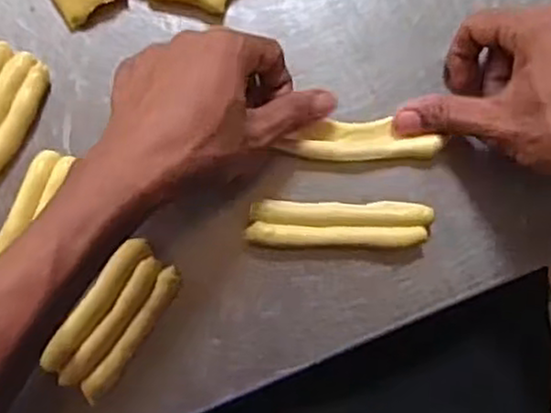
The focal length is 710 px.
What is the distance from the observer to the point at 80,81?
0.45m

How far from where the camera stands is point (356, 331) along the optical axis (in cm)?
43.6

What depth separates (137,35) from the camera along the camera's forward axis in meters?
0.45

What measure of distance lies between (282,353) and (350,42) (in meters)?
0.20

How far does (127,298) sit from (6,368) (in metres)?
0.12

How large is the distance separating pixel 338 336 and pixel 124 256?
13.9 cm

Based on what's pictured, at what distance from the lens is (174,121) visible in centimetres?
35.8

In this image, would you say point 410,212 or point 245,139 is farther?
point 410,212

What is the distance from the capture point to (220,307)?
1.430ft

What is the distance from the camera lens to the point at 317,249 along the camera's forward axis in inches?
17.38

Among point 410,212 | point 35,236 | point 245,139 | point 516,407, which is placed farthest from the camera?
point 516,407

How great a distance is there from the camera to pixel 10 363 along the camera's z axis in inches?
12.43

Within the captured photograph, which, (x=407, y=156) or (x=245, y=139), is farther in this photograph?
(x=407, y=156)

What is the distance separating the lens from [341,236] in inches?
17.03

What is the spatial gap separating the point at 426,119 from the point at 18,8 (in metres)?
0.26

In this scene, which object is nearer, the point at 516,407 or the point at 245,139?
the point at 245,139

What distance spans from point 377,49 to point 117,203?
0.21m

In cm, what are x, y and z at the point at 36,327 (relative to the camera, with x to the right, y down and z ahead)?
(-11.2, 5.7, 32.2)

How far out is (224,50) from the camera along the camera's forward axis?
37.7cm

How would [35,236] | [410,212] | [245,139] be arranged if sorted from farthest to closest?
[410,212] > [245,139] > [35,236]

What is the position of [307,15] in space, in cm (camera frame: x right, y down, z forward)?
(1.9, -11.8, 45.8)

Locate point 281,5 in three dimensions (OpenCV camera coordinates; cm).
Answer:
(0.3, -12.5, 45.7)

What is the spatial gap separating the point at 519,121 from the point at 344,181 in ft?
0.35
